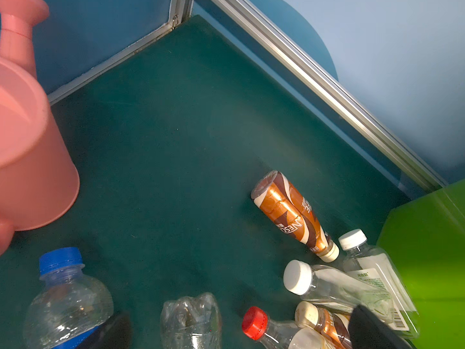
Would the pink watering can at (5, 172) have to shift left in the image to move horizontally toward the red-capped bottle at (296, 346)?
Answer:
No.
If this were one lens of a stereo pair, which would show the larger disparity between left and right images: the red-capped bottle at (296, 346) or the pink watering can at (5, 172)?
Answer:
The pink watering can.
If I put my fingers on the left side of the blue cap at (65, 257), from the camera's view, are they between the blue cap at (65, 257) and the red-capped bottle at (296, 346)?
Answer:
No.
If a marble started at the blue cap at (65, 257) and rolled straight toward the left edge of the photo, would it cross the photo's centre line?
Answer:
No.
